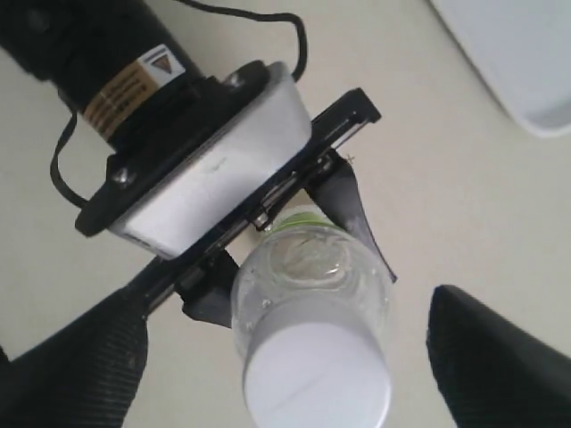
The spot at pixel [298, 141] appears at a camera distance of 6 in.
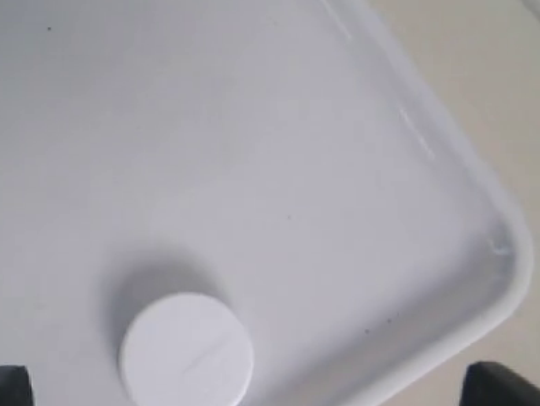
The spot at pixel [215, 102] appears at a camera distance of 10 in.
